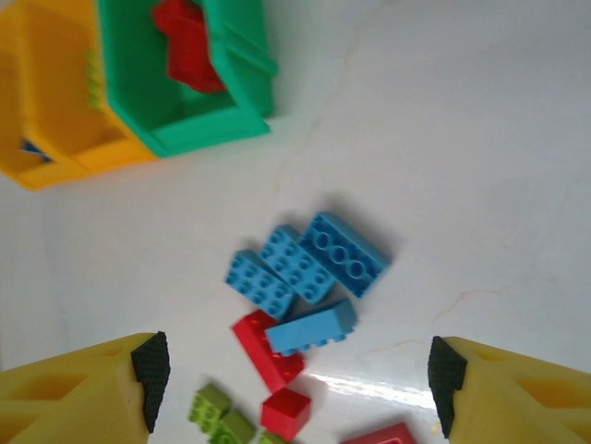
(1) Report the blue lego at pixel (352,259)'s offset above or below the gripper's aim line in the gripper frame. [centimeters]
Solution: 6.8 centimeters down
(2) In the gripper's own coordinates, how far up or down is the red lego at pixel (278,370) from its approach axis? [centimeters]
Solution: 15.8 centimeters down
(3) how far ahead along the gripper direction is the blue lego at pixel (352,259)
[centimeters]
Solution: roughly 15.2 centimeters
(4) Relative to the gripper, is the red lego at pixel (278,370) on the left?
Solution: yes
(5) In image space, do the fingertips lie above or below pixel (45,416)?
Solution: above
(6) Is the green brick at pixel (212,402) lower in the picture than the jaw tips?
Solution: yes
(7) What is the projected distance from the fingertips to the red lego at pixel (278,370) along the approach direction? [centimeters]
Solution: roughly 13.1 centimeters
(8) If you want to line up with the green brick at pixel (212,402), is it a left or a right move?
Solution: left
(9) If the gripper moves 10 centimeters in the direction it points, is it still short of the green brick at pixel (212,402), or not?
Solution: yes
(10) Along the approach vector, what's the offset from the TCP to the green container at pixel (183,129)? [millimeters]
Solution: roughly 232 millimeters
